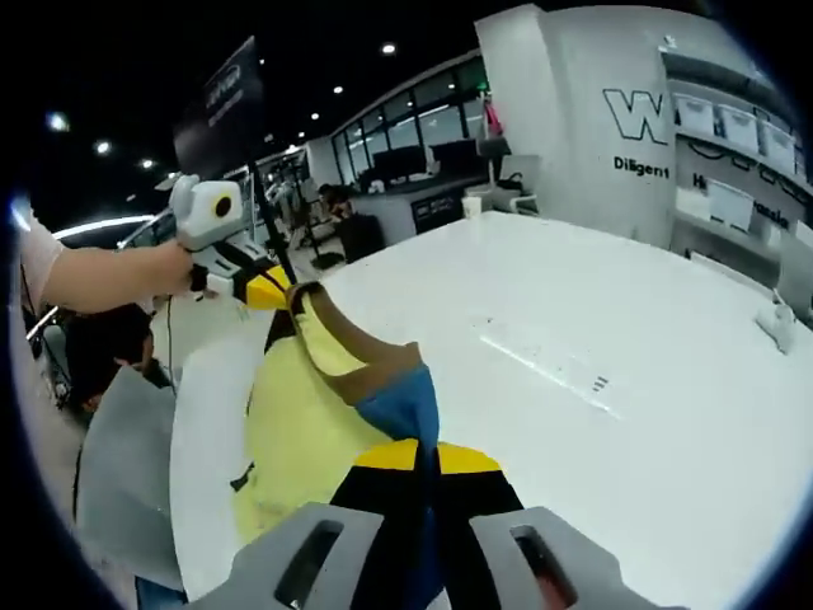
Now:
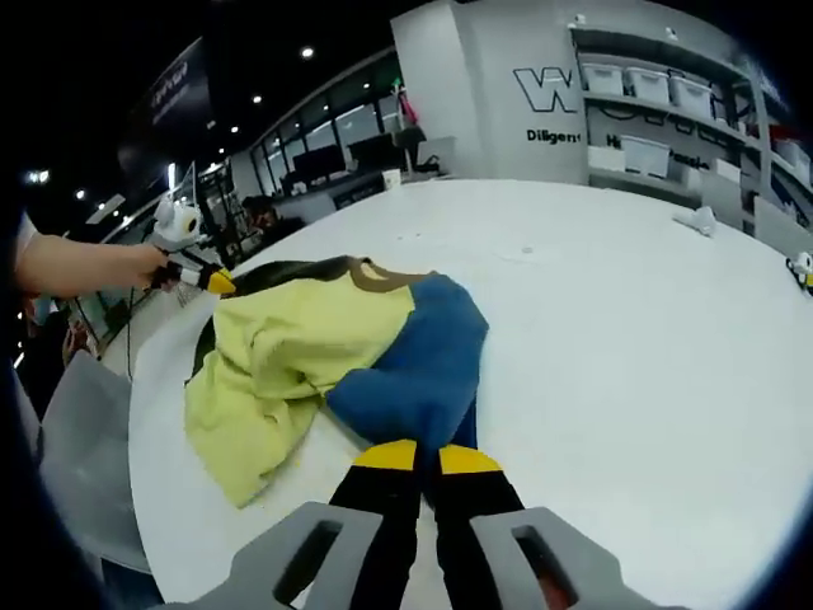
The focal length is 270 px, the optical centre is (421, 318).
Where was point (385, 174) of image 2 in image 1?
[464, 200]
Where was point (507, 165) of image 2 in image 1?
[591, 192]
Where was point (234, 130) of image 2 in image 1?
[314, 116]
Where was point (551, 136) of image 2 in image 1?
[639, 167]
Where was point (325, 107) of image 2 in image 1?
[409, 103]
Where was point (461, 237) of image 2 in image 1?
[535, 336]
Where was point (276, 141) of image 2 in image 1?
[358, 131]
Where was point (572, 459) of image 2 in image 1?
out of view
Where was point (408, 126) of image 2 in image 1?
[493, 137]
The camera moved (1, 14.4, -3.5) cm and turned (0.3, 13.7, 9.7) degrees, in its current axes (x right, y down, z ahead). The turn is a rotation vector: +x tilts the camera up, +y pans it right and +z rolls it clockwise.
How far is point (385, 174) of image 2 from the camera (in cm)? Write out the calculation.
In image 1: (464, 200)
Lens distortion: too large to triangulate
Depth: about 93.3 cm
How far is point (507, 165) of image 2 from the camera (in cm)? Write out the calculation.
In image 1: (591, 192)
Lens distortion: too large to triangulate
Depth: about 218.6 cm
